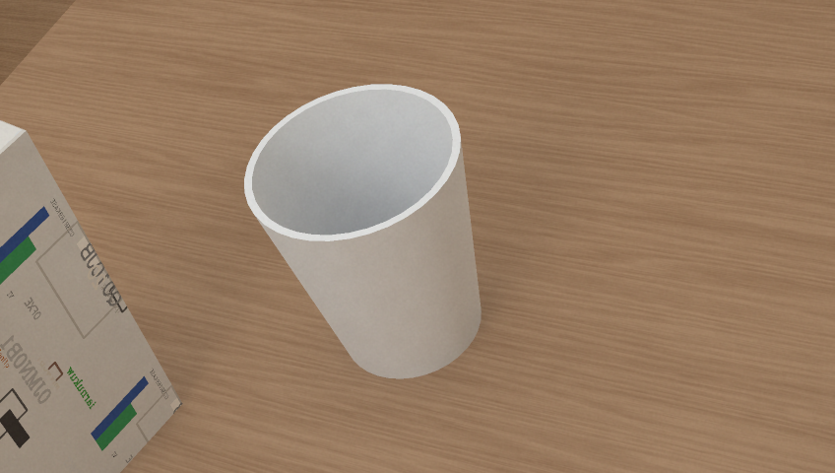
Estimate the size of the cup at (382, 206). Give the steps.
True size: about 11.3 cm
Edge pixels: (311, 102), (473, 339)
Size in pixels = sqrt((473 - 311)^2 + (339 - 102)^2) = 287 px
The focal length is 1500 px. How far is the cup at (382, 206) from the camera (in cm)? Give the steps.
Depth = focal length * true size / size in pixels = 1500 * 11.3 / 287 = 59.1 cm
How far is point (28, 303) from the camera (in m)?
0.53
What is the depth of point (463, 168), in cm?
54.6
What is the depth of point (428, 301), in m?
0.56
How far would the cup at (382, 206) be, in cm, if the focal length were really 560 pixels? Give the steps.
Depth = focal length * true size / size in pixels = 560 * 11.3 / 287 = 22.0 cm
